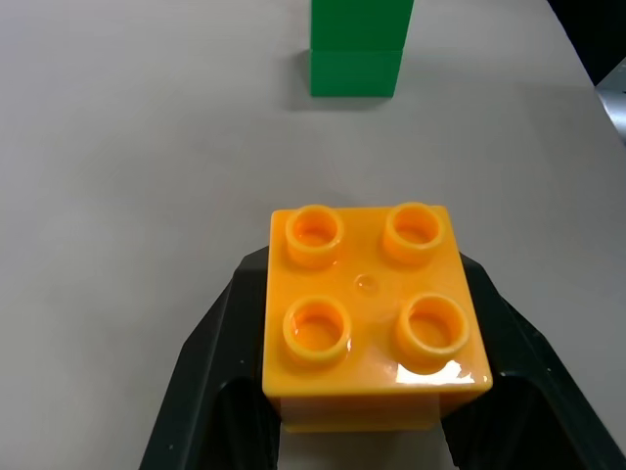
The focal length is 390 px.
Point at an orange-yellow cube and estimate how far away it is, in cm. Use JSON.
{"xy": [375, 348], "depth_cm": 6.0}
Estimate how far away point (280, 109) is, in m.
0.139
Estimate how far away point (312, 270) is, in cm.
6.8
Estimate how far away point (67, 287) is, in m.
0.098
